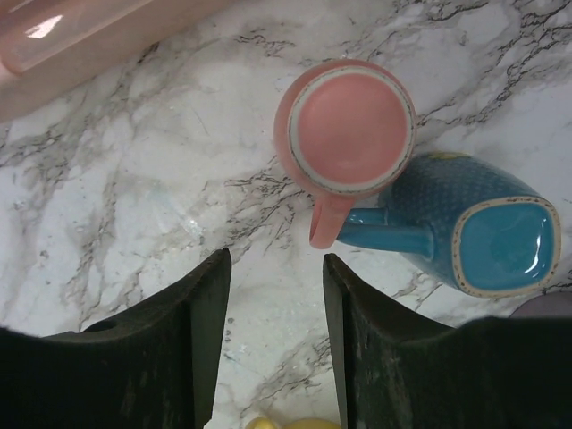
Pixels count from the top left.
[request] What are the camera-frame x, y, z coordinates of the handle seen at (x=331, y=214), in cm? The axes are x right, y down, z forward.
[reply] (2.2, -0.2, 18.2)
